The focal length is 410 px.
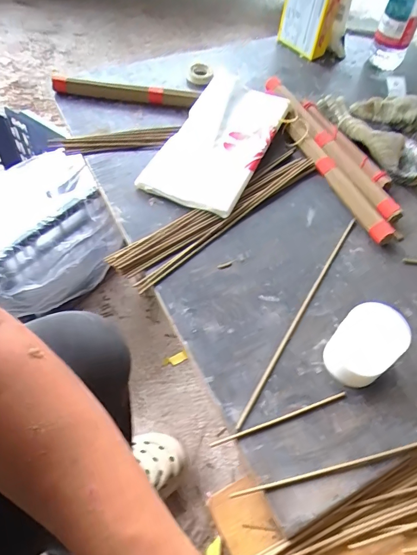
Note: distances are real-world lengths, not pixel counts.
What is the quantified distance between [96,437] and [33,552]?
0.224 m

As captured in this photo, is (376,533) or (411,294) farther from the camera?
(411,294)

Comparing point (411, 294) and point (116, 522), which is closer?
point (116, 522)

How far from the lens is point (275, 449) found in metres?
0.357

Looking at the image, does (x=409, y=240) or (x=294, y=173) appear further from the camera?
(x=294, y=173)

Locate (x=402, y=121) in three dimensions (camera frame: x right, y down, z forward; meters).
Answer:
(0.292, -0.236, 0.610)

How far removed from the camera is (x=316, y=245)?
0.491 m

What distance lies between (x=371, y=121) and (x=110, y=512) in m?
0.619

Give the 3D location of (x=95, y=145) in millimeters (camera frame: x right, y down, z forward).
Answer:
(-157, -184, 564)

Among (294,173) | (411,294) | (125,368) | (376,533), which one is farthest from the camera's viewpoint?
(294,173)

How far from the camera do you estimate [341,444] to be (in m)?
0.361

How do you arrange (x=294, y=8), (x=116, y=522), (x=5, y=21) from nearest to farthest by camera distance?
(x=116, y=522), (x=294, y=8), (x=5, y=21)

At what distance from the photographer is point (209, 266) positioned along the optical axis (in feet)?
1.516

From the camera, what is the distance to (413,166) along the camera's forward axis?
553 mm

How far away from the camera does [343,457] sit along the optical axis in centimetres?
35.5

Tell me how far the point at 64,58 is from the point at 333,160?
1.305 m

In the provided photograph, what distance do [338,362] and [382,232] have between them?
188 millimetres

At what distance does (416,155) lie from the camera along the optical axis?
0.561m

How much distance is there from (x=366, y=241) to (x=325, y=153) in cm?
15.1

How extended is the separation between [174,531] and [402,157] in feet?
1.728

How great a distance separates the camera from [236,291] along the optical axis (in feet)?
1.466

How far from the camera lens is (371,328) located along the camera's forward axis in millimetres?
363

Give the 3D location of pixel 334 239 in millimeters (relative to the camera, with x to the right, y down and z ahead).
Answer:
(155, -47, 499)
